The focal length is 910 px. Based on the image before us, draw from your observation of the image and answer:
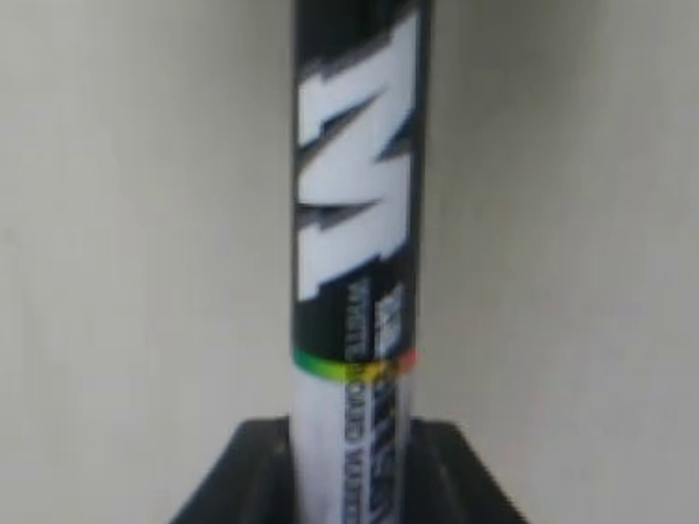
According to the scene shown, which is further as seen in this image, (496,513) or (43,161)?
(43,161)

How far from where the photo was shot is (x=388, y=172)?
0.089 meters

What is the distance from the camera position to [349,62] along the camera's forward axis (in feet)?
0.276

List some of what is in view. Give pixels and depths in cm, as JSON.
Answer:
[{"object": "marker", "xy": [360, 211], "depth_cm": 9.0}]

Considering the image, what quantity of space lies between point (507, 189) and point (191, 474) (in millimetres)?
89

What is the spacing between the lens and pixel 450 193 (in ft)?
0.439

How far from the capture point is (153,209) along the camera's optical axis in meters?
0.160

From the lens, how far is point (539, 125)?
0.125 m

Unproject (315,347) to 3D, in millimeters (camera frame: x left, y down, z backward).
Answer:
(4, 9, -97)

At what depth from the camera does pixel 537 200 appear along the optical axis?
5.07 inches

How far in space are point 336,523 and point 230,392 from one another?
6.8 cm

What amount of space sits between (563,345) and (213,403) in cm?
6.8

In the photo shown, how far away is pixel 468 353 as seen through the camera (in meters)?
0.142

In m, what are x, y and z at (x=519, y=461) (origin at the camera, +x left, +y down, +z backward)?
(-0.027, 0.031, -0.146)

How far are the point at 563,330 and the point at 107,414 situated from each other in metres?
0.096

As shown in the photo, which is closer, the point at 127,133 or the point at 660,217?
the point at 660,217

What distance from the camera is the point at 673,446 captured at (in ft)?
0.437

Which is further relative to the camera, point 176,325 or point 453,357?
point 176,325
